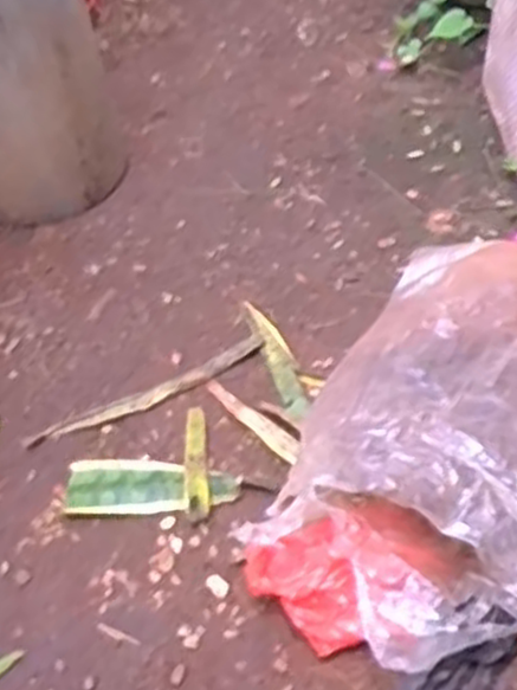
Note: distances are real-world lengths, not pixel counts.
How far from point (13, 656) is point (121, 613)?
0.089 metres

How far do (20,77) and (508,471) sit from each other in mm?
722

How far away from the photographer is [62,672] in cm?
73.1

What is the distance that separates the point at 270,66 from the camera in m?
1.323

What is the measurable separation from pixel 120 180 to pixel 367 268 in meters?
0.377

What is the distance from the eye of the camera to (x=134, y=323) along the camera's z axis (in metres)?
0.988

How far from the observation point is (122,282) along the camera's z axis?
3.407 feet

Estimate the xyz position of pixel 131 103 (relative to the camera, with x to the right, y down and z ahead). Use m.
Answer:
(-0.186, -0.355, 1.283)

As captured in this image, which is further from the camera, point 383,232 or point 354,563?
point 383,232

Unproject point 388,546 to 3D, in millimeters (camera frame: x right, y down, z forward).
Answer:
(104, 160, 706)

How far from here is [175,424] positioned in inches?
34.72

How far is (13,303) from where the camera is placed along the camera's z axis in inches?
40.77

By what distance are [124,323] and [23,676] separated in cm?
38.7

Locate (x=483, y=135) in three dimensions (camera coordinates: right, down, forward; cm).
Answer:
(29.7, -27.7, 113.1)

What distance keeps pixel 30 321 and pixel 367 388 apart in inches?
20.02

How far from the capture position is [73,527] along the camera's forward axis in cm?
81.8

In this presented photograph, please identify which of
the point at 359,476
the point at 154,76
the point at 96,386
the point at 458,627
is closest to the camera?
the point at 359,476

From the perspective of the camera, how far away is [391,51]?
128.5 centimetres

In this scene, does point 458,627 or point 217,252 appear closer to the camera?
point 458,627

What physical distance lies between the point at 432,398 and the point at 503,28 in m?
0.655

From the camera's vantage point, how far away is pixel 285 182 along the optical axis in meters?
1.124

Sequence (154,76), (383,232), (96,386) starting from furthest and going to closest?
(154,76)
(383,232)
(96,386)

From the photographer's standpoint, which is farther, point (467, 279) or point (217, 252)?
point (217, 252)
